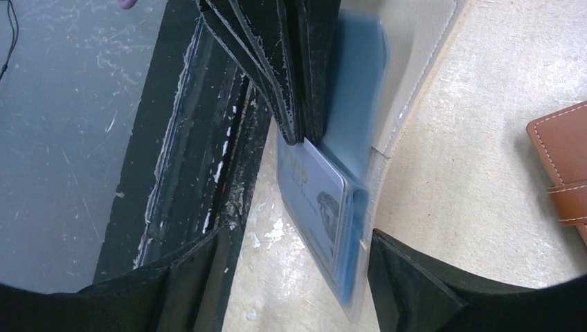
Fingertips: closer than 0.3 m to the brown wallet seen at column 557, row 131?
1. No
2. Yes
2.
